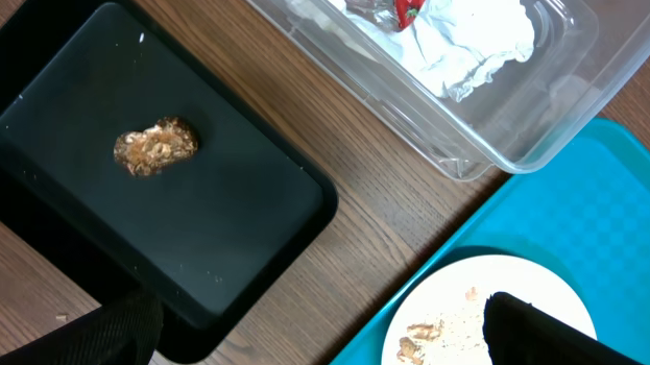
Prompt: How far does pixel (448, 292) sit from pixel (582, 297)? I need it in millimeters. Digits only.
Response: 133

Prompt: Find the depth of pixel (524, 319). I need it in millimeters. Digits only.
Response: 77

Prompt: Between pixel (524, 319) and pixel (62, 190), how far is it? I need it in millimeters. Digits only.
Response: 341

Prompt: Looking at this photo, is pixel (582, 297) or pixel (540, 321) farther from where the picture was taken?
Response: pixel (582, 297)

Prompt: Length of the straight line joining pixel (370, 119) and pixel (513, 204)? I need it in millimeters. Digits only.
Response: 152

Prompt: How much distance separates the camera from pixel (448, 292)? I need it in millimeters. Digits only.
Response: 295

